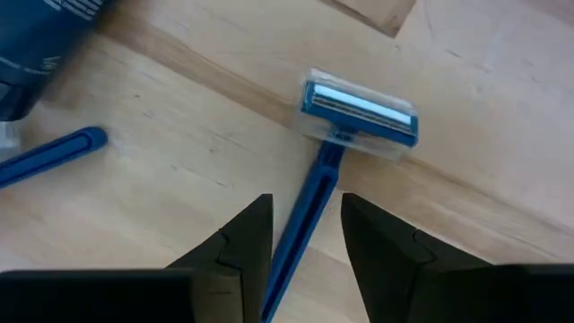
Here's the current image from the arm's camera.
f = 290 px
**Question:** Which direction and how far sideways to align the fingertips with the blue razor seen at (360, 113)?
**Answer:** For the blue razor seen at (360, 113): 1.4 cm right.

